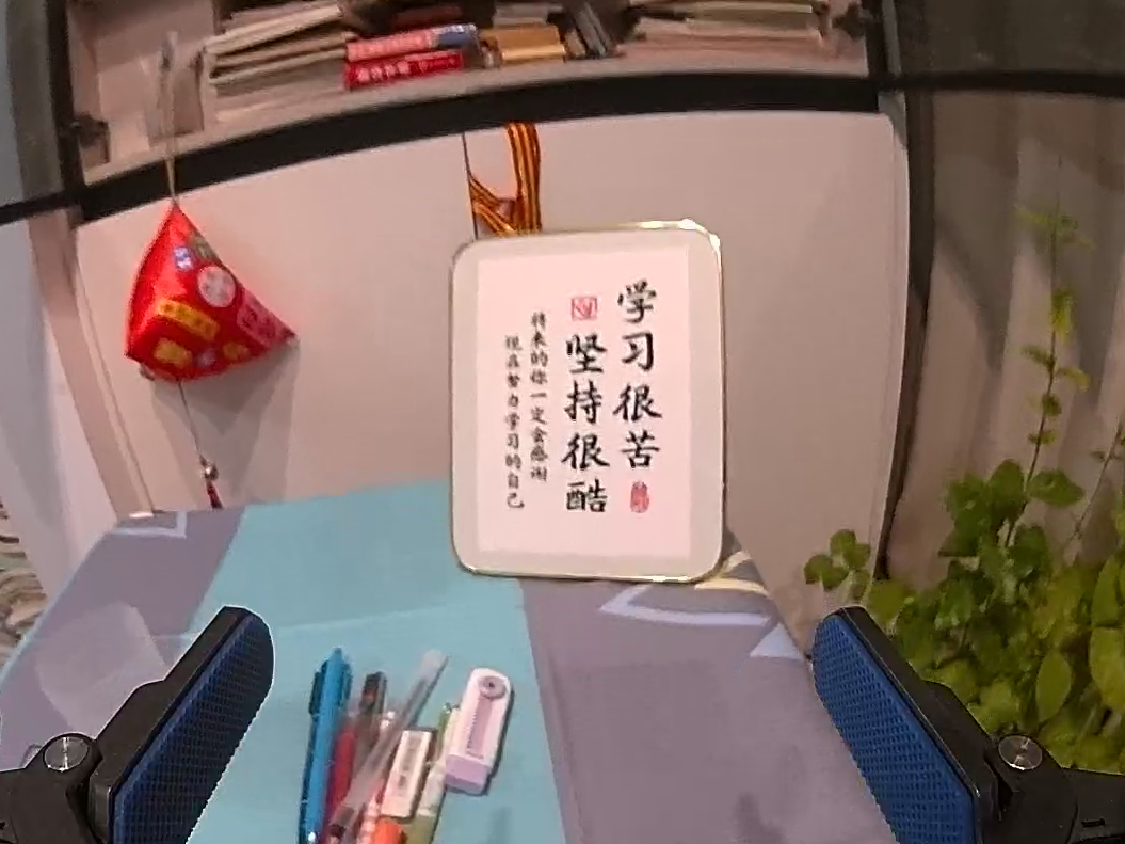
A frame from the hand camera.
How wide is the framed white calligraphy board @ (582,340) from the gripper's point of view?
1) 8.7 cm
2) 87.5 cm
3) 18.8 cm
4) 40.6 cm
3) 18.8 cm
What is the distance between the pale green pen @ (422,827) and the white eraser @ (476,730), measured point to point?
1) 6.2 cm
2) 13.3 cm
1) 6.2 cm
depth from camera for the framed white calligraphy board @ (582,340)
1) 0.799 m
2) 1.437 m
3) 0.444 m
3) 0.444 m
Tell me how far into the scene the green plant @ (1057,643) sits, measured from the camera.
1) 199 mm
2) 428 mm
2) 428 mm
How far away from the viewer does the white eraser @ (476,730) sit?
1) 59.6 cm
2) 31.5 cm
2) 31.5 cm
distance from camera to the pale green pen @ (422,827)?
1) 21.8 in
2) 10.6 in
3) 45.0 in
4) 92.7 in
2) 10.6 in
